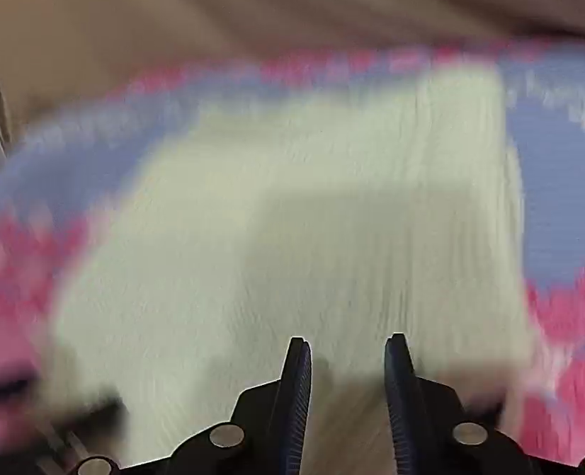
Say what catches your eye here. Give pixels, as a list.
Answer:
- garment [291, 229]

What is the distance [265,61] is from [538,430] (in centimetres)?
43.6

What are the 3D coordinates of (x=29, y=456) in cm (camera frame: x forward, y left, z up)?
(14.8, 11.7, -9.2)

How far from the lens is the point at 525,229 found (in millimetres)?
195

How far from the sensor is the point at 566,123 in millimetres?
222

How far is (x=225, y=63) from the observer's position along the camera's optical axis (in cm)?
47.6

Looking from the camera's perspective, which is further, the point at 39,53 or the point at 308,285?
the point at 39,53

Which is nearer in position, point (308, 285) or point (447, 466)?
point (447, 466)

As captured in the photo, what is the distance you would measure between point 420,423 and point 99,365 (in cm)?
17.9

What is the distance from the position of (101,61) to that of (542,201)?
0.540 meters

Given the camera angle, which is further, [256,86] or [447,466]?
[256,86]

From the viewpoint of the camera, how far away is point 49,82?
0.541 meters

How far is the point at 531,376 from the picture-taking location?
0.486ft

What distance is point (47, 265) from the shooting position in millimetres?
301

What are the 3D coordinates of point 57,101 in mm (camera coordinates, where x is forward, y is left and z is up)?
(564, 353, 200)

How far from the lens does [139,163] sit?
13.32 inches

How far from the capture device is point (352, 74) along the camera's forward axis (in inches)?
13.59

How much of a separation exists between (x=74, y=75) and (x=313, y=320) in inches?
21.75
